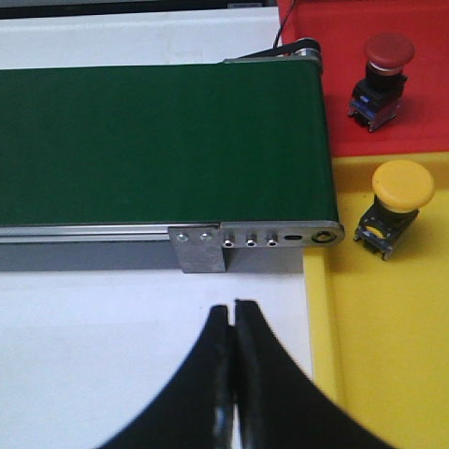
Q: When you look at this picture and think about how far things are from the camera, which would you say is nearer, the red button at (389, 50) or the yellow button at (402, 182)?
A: yellow button
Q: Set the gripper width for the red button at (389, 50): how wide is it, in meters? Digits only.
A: 0.037
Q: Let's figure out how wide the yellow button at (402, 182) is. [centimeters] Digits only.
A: 3.8
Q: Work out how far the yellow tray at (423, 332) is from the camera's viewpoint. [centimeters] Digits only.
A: 32.0
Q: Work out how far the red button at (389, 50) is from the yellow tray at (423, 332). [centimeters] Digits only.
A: 21.2
